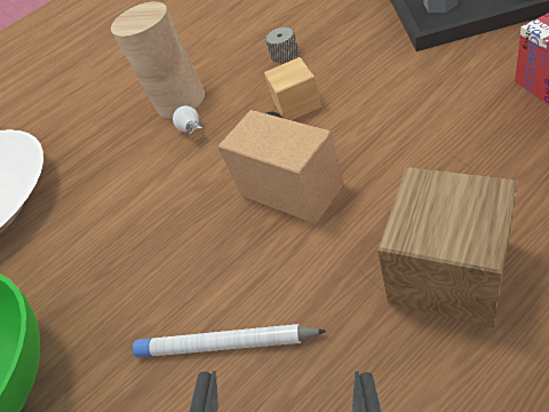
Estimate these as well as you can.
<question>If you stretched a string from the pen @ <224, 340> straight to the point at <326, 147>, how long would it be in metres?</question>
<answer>0.129 meters</answer>
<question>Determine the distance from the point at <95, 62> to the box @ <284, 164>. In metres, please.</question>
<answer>0.347 meters</answer>
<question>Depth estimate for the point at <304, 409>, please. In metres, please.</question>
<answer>0.256 meters</answer>
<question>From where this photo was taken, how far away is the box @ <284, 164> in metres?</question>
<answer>0.300 meters</answer>
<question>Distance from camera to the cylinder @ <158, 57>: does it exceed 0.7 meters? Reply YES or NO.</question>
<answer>NO</answer>
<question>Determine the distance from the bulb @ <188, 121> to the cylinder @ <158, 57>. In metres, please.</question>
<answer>0.055 meters</answer>
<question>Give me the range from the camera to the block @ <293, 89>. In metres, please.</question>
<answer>0.382 meters</answer>
